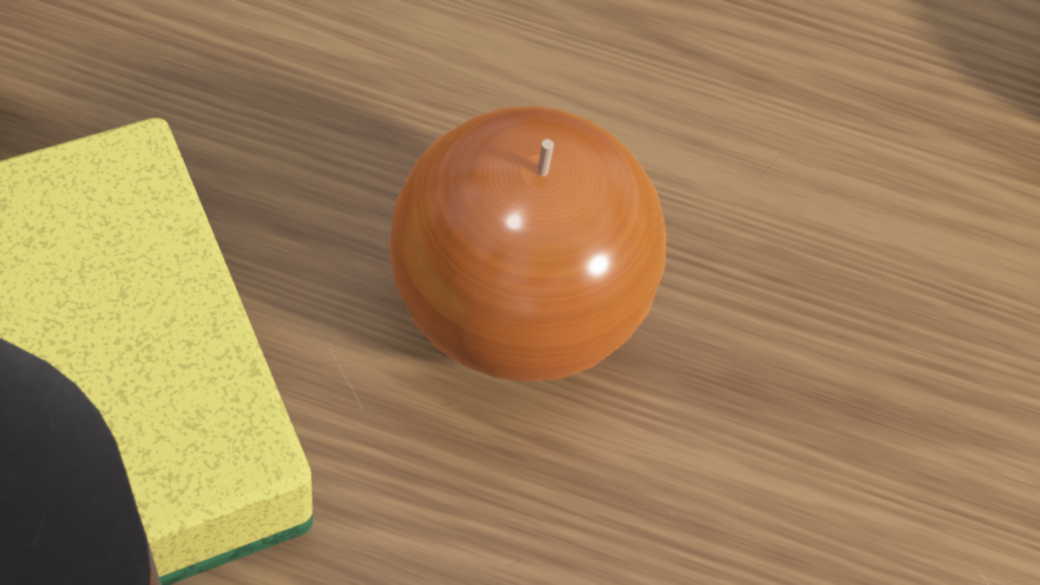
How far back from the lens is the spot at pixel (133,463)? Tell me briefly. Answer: The distance from the camera to the spot at pixel (133,463) is 32 centimetres.
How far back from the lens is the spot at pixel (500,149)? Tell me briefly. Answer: The distance from the camera to the spot at pixel (500,149) is 33 centimetres.
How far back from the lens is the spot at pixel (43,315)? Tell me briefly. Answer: The distance from the camera to the spot at pixel (43,315) is 33 centimetres.
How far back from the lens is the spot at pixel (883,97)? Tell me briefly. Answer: The distance from the camera to the spot at pixel (883,97) is 43 centimetres.
